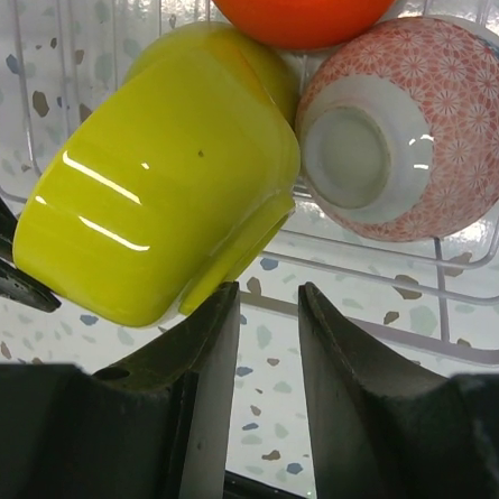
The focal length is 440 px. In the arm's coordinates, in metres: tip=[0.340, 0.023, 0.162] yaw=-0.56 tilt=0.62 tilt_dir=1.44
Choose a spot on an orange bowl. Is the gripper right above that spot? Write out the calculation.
Orange bowl: pixel (292, 5)
Going straight down, the gripper lands at: (319, 214)
Error right in the picture ≈ -0.011 m
Error up in the picture ≈ 0.099 m
Picture right, in the arm's axes = (cos(yaw), sin(yaw)) = (cos(-0.56), sin(-0.56)) = (0.847, -0.531)
Picture up, in the arm's axes = (-sin(yaw), cos(yaw)) = (0.531, 0.847)
Move = error right · picture right + error up · picture up = -0.011 · (0.847, -0.531) + 0.099 · (0.531, 0.847) = (0.043, 0.090) m
Target = tip + move = (0.340, 0.023) + (0.043, 0.090) = (0.383, 0.113) m
Distance to move = √(0.043² + 0.090²) = 0.100 m
Lined up (within 0.02 m)? 0.100 ≥ 0.02, so no
